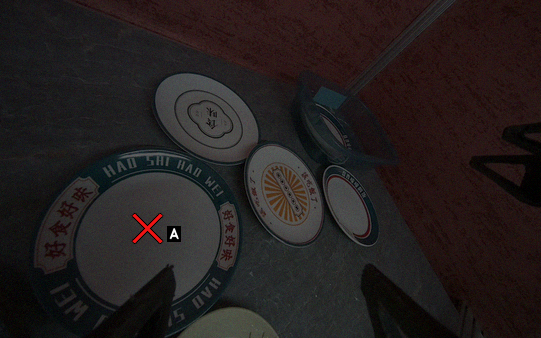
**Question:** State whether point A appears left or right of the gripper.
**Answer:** left

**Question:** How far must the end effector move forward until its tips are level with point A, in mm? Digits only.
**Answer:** 93

